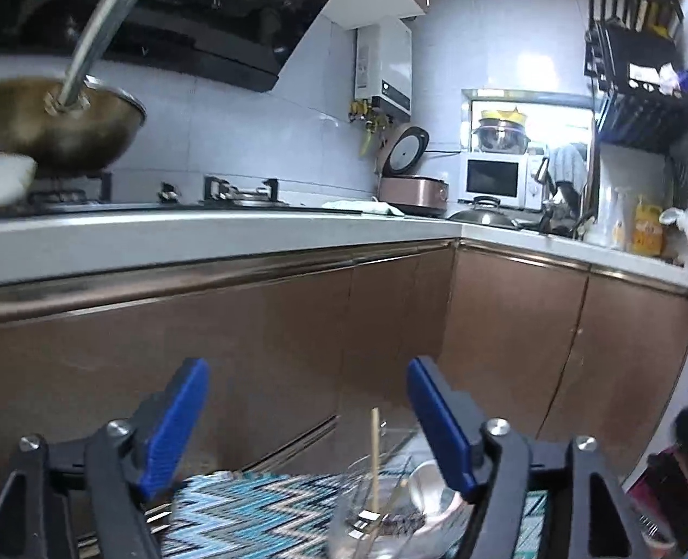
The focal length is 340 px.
quick check: the spot at <560, 341> or the spot at <212, 283> closer to cam?
spot at <212, 283>
What's the range from the camera to the spot at <562, 103> (millimeters)? Leave out the unit.
1198
Please report how much more distance separates the camera from the spot at <509, 143> than from the spot at <137, 20>. Measure in millimeters. Leave out the unit.
859
Please tell me whether the spot at <255, 261> or the spot at <498, 466> is farther from the camera.
spot at <255, 261>
